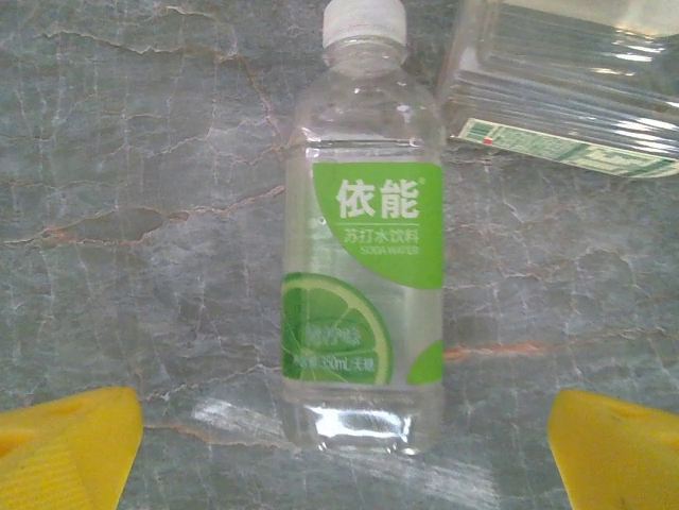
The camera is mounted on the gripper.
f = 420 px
Q: Which one, up or down in the camera frame, makes the tool point straight at the green-labelled bottle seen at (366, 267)?
A: Up.
Q: Along the approach direction, how far must the gripper still advance to reach the green-labelled bottle?
A: 5 centimeters.
